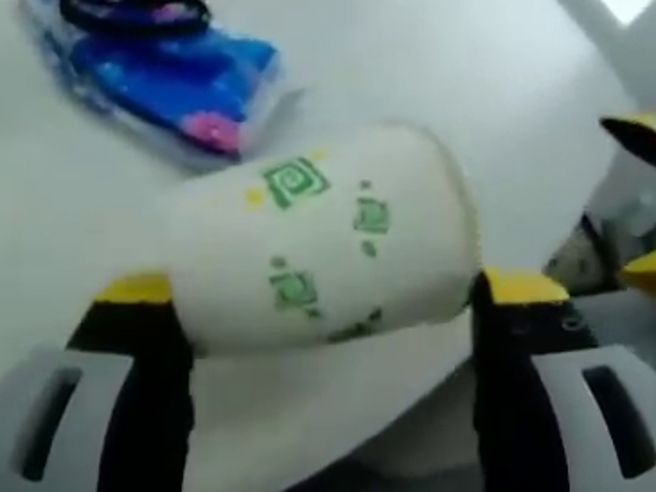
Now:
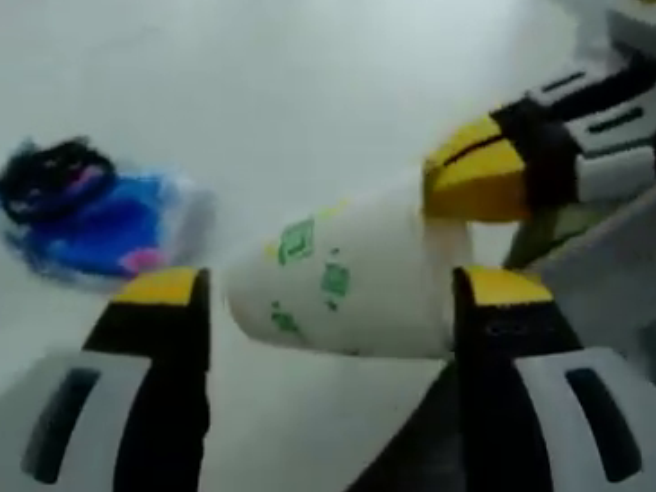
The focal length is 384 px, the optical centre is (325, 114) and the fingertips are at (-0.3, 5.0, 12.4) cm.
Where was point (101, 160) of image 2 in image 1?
[197, 4]
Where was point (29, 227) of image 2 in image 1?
[87, 33]
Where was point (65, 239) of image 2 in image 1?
[122, 67]
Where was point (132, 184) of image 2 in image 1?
[229, 41]
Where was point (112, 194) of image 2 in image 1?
[202, 42]
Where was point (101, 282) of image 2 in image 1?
[148, 132]
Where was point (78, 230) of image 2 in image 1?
[143, 63]
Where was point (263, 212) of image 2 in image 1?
[346, 122]
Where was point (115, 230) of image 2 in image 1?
[191, 83]
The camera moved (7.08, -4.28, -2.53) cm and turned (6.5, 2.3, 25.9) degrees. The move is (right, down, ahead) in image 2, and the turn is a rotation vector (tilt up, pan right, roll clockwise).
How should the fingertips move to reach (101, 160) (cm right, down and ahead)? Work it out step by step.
In image 1: (197, 4)
Lens distortion: too large to triangulate
Depth ≈ 29.9 cm
Right of the camera ≈ -20.1 cm
Down from the camera ≈ 4.1 cm
From the fingertips = (right, down, depth) - fingertips = (-20.1, 4.1, 29.9) - (-0.3, 5.0, 12.4) = (-19.8, -0.9, 17.5) cm
Between the fingers? no
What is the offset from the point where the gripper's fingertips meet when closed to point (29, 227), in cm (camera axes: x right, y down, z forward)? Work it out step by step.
In image 1: (87, 33)
Lens distortion: too large to triangulate
Depth ≈ 22.6 cm
Right of the camera ≈ -23.5 cm
Down from the camera ≈ 8.9 cm
From the fingertips = (right, down, depth) - fingertips = (-23.5, 8.9, 22.6) - (-0.3, 5.0, 12.4) = (-23.2, 3.9, 10.2) cm
Between the fingers? no
